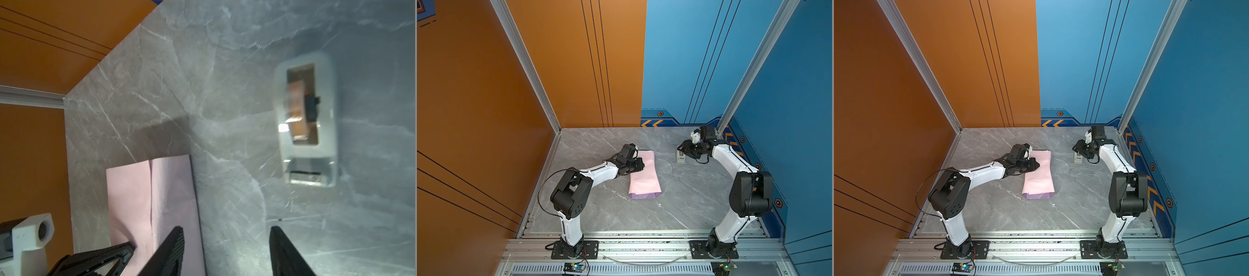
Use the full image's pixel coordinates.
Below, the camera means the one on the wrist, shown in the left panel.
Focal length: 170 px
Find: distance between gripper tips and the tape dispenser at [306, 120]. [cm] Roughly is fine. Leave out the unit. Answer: 11
